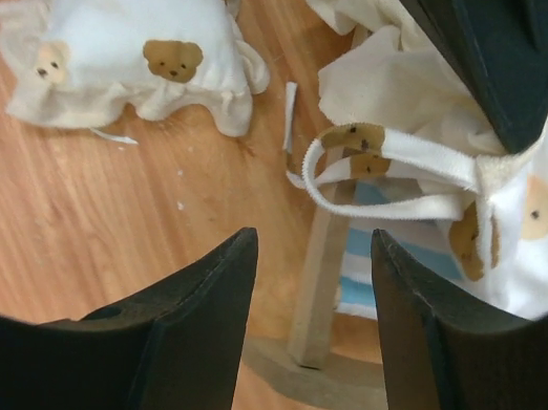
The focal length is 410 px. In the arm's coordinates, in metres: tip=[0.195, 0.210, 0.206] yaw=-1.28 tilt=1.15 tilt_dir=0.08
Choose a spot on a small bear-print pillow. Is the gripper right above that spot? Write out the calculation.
Small bear-print pillow: pixel (122, 20)
Going straight down, the gripper lands at: (219, 263)
Offset right in the image ≈ -0.085 m
Offset up in the image ≈ 0.153 m
Image right, in the arm's axes = (cos(yaw), sin(yaw)) = (cos(-1.28), sin(-1.28)) = (0.287, -0.958)
Image up, in the arm's axes = (-sin(yaw), cos(yaw)) = (0.958, 0.287)
Move = offset right * image right + offset up * image up = -0.085 * (0.287, -0.958) + 0.153 * (0.958, 0.287) = (0.122, 0.125) m
New position = tip + move = (0.195, 0.210) + (0.122, 0.125) = (0.317, 0.335) m
Length of the move = sqrt(0.122^2 + 0.125^2) = 0.175 m
Lined up (within 0.02 m)? 0.175 >= 0.02, so no
